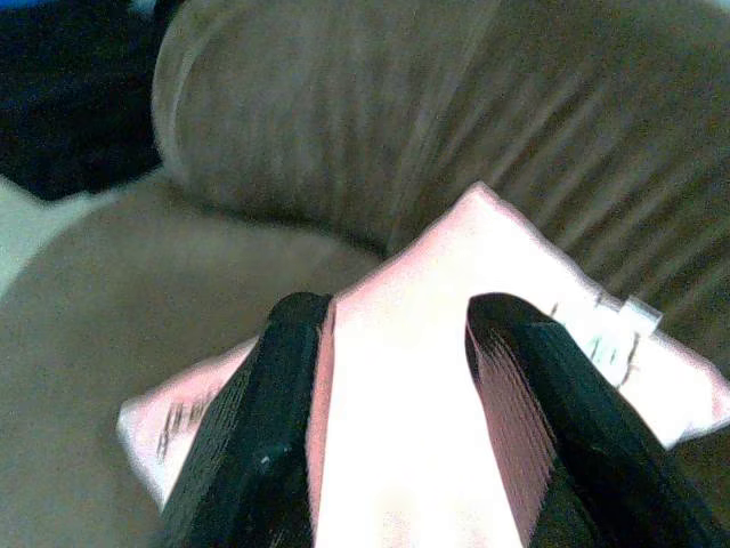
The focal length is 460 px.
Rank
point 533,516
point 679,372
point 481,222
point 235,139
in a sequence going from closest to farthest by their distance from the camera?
point 533,516 < point 679,372 < point 481,222 < point 235,139

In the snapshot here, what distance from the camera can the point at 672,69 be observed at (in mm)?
378

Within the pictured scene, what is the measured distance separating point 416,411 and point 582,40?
0.351 meters

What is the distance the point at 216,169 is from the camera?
20.91 inches

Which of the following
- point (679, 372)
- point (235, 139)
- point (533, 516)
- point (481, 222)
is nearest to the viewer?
point (533, 516)

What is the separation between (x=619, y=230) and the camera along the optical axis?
39.6 cm

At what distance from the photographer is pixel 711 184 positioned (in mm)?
359

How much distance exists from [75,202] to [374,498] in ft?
3.313

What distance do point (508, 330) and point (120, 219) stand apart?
0.570 metres

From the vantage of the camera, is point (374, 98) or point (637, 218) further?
point (374, 98)

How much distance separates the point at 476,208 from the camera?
44.1cm

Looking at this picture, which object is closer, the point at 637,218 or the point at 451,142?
the point at 637,218

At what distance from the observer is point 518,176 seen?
44.5 centimetres

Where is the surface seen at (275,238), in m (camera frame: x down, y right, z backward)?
(-0.040, -0.111, -0.578)

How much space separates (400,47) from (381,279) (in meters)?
0.236

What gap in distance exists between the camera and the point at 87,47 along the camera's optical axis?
3.168 feet

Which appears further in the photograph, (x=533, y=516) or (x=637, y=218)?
(x=637, y=218)

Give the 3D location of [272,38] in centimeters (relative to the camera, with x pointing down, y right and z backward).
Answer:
(-22.9, -9.2, -45.6)

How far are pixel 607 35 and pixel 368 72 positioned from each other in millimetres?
218

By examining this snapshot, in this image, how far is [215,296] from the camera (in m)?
0.491

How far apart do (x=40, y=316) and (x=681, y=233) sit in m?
0.580

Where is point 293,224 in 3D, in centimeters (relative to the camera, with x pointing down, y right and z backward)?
(-5.9, -9.1, -59.6)

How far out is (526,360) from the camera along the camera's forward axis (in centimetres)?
7.1
